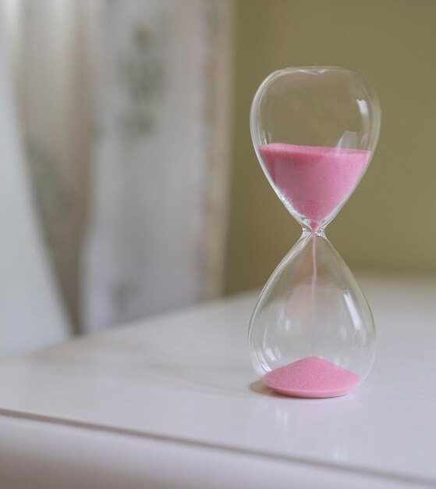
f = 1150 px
The real-world length of the hourglass comes to approximately 14.2 cm.
The breadth of the upper glass bulb at pixel 314,138 is about 5.3 cm.
The 3D distance between the upper glass bulb at pixel 314,138 and the hourglass at pixel 314,190 comes to 2.2 cm.
